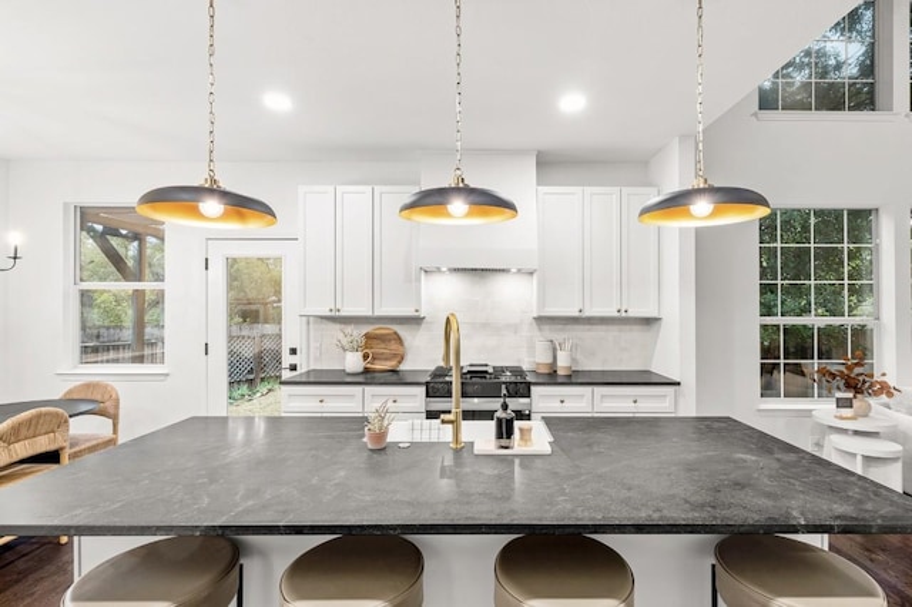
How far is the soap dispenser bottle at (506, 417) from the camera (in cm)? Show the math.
Edge pixels: (504, 385), (504, 449)
Actual size ≈ 24.3 cm
Size in pixels = 449 - 385 = 64 px
Focal length ≈ 440 px
Distance from the camera = focal length * actual size / size in pixels = 440 * 24.3 / 64 = 167.1 cm
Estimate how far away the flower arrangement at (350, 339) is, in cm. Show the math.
Edge pixels: (336, 339), (365, 339)
Actual size ≈ 25.2 cm
Size in pixels = 365 - 336 = 29 px
Distance from the camera = focal length * actual size / size in pixels = 440 * 25.2 / 29 = 382.3 cm
